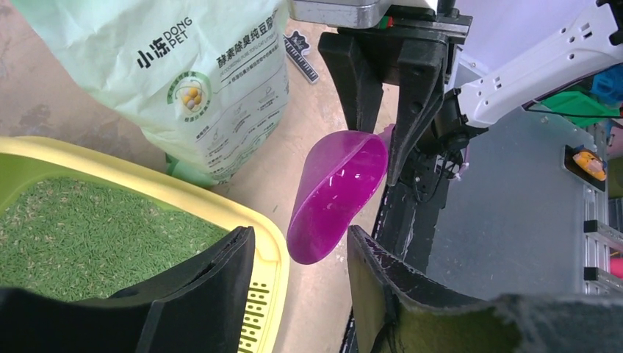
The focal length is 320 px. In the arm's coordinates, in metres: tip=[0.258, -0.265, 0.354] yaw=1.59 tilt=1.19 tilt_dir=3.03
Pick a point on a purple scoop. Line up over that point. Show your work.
Purple scoop: at (317, 220)
Going straight down, the gripper lands at: (288, 239)
Gap right in the picture: about 0.021 m
Gap up in the picture: about 0.016 m
Picture right, in the arm's axes = (cos(yaw), sin(yaw)) = (cos(1.59), sin(1.59)) = (-0.019, 1.000)
Picture up, in the arm's axes = (-sin(yaw), cos(yaw)) = (-1.000, -0.019)
Move = gap right * picture right + gap up * picture up = 0.021 * (-0.019, 1.000) + 0.016 * (-1.000, -0.019) = (-0.016, 0.021) m
Goal = tip + move = (0.258, -0.265) + (-0.016, 0.021) = (0.242, -0.244) m
Length of the move = sqrt((-0.016)^2 + 0.021^2) = 0.026 m
Lined up before the move (within 0.02 m)? 0.026 >= 0.02, so no
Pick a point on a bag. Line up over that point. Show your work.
Bag: at (178, 62)
Going straight down, the gripper lands at: (288, 239)
Gap right in the picture: about -0.084 m
Gap up in the picture: about 0.165 m
Picture right, in the arm's axes = (cos(yaw), sin(yaw)) = (cos(1.59), sin(1.59)) = (-0.019, 1.000)
Picture up, in the arm's axes = (-sin(yaw), cos(yaw)) = (-1.000, -0.019)
Move = gap right * picture right + gap up * picture up = -0.084 * (-0.019, 1.000) + 0.165 * (-1.000, -0.019) = (-0.163, -0.087) m
Goal = tip + move = (0.258, -0.265) + (-0.163, -0.087) = (0.095, -0.352) m
Length of the move = sqrt((-0.163)^2 + (-0.087)^2) = 0.185 m
Lined up before the move (within 0.02 m)? 0.185 >= 0.02, so no
